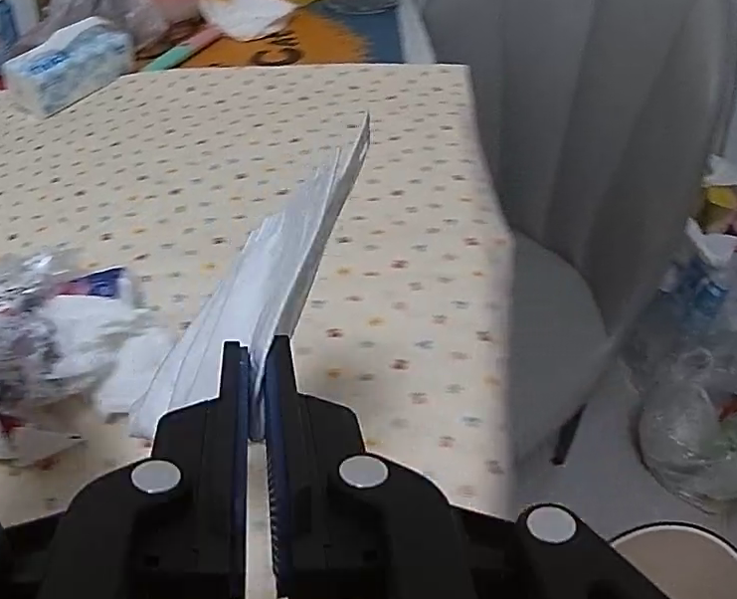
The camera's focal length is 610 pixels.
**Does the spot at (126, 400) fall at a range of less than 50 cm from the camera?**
Yes

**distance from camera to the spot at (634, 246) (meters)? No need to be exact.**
It's about 0.73 m away.

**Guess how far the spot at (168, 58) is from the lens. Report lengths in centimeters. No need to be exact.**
Estimated at 69 cm.

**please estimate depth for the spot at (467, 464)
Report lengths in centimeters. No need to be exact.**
I'd estimate 30 cm.

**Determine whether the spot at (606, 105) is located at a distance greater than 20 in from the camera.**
Yes

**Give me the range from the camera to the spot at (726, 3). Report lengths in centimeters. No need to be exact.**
Looks like 58 cm.

